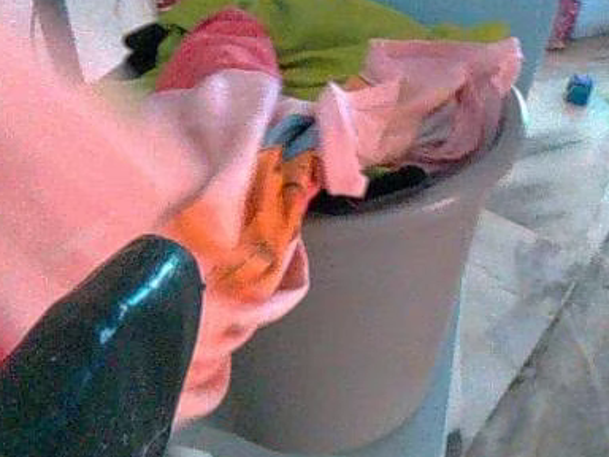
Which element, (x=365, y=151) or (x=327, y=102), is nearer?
(x=327, y=102)

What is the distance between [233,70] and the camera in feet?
1.20

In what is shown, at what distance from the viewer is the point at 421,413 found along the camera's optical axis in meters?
0.57

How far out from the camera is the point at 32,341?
72mm

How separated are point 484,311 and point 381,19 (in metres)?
0.65

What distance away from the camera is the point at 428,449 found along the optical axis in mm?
548

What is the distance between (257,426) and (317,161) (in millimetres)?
288

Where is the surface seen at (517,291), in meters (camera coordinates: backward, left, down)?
(-1.060, -0.369, 0.108)

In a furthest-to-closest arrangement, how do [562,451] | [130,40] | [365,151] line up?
[562,451] → [130,40] → [365,151]

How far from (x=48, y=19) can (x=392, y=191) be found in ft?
2.22

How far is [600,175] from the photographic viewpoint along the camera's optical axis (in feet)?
4.29

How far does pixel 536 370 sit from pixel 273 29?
0.69 metres

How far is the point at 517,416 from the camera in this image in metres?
0.88

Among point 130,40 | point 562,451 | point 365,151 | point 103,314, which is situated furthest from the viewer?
point 562,451

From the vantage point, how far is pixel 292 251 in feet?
1.06

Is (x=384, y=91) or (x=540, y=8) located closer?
(x=384, y=91)

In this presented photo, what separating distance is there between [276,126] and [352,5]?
217mm

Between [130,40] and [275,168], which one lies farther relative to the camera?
[130,40]

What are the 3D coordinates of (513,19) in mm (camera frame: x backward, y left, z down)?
(-544, -184, -183)

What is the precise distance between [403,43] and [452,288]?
6.90 inches

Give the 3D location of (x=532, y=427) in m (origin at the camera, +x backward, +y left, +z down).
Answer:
(-0.865, -0.323, 0.282)

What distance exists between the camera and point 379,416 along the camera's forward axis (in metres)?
0.52

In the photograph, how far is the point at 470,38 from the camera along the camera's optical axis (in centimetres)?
49.1
